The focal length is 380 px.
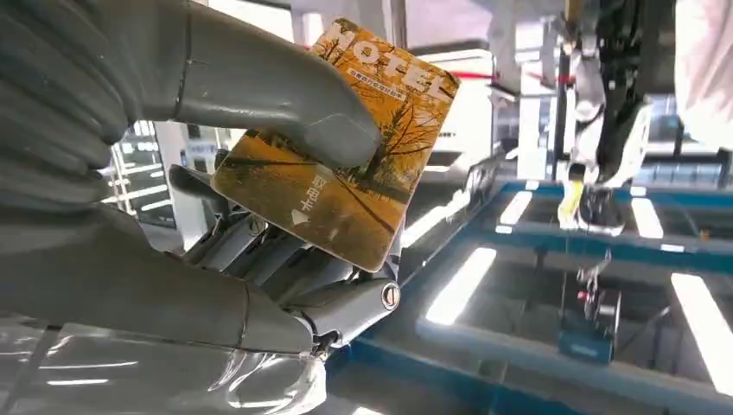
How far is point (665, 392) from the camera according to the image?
2100 millimetres

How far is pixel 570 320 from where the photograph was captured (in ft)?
7.248

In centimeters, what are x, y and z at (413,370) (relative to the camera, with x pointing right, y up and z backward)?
(29.9, -103.0, -239.5)

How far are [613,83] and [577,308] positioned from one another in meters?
1.265

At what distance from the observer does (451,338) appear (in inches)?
103.63

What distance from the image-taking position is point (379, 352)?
246.5 centimetres

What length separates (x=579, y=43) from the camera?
161.8cm

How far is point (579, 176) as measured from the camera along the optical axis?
1741 millimetres

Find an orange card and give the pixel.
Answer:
[353,205]

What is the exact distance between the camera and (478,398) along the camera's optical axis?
226.1cm

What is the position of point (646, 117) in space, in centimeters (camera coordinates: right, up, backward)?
(130.6, 43.6, -173.2)

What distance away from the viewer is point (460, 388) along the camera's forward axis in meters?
2.295
